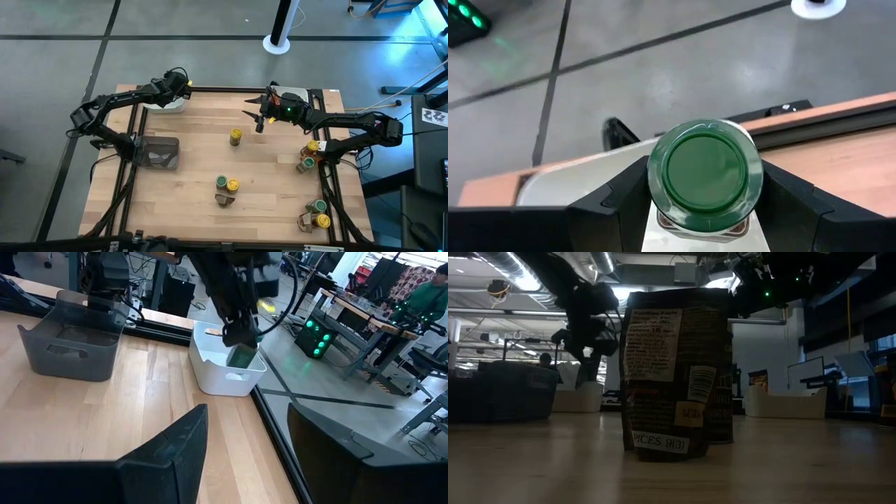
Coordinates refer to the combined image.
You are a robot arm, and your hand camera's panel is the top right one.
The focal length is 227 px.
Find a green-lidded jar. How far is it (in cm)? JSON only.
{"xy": [703, 174], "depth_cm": 8.6}
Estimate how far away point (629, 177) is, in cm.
8.1
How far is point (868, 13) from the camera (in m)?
1.275
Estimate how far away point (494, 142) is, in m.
1.618
